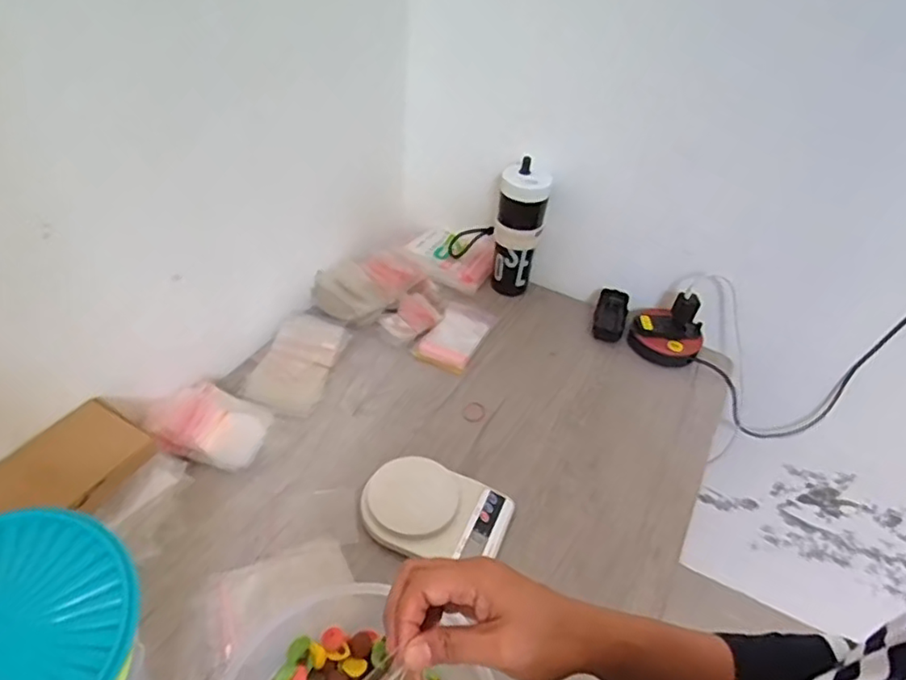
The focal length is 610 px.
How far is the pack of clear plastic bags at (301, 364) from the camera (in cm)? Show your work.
Edges: (320, 316), (275, 412)
True size: about 16.5 cm
Size in pixels = sqrt((320 - 275)^2 + (412 - 316)^2) = 106 px
Distance from the camera = focal length * true size / size in pixels = 610 * 16.5 / 106 = 95.0 cm
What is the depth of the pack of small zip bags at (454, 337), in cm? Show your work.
Edges: (475, 307), (435, 365)
True size: about 11.8 cm
Size in pixels = sqrt((475 - 435)^2 + (365 - 307)^2) = 70 px
Distance from the camera = focal length * true size / size in pixels = 610 * 11.8 / 70 = 102.8 cm
